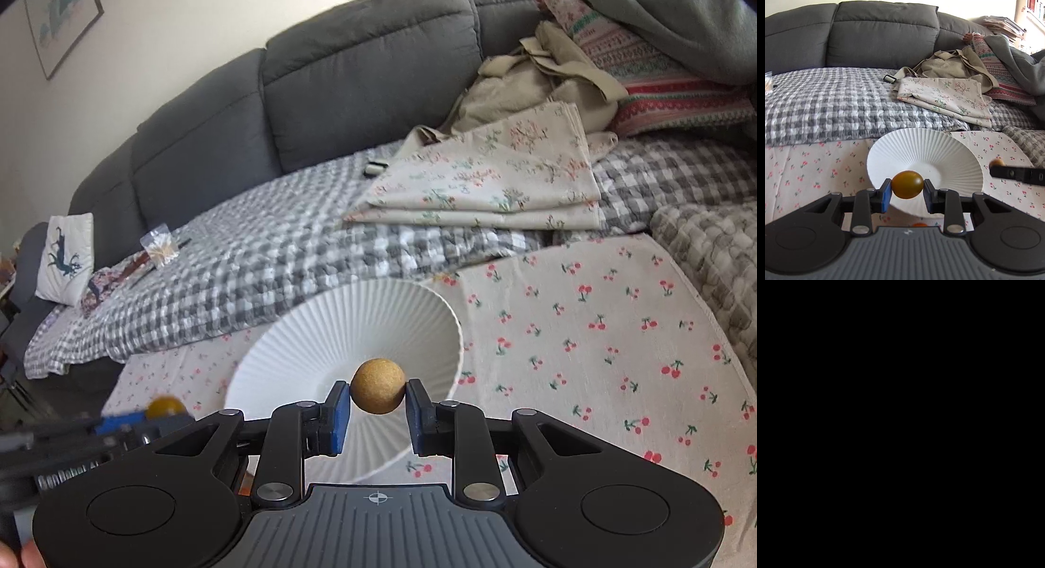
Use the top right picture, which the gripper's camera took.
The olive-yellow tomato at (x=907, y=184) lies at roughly 13.6 cm from the camera.
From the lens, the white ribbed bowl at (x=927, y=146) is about 34.6 cm away.
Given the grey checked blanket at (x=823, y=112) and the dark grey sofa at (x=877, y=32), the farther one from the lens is the dark grey sofa.
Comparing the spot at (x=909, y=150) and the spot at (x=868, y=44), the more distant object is the spot at (x=868, y=44).
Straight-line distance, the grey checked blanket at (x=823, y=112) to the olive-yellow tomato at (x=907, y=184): 31.1 cm.
